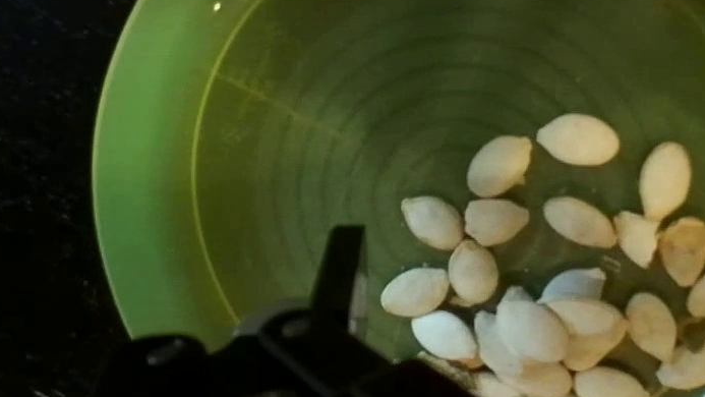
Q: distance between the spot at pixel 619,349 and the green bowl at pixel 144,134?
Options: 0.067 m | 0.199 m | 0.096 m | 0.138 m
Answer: 0.138 m
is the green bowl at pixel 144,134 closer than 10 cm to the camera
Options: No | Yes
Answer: No
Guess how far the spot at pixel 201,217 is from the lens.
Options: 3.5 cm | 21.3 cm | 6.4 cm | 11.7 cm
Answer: 21.3 cm
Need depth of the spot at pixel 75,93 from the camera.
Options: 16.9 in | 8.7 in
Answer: 8.7 in
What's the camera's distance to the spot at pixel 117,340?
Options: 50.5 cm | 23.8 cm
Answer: 23.8 cm
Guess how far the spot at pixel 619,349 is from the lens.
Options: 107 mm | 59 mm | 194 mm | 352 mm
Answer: 194 mm
